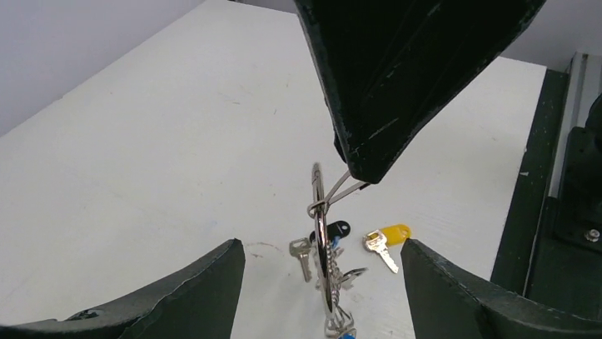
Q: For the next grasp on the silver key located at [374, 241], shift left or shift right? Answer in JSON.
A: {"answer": "right"}
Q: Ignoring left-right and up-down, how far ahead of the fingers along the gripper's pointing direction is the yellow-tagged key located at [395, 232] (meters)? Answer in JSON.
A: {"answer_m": 0.152}
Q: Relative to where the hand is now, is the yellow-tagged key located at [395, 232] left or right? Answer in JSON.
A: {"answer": "right"}
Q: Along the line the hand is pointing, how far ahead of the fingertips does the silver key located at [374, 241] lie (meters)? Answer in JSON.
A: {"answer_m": 0.140}
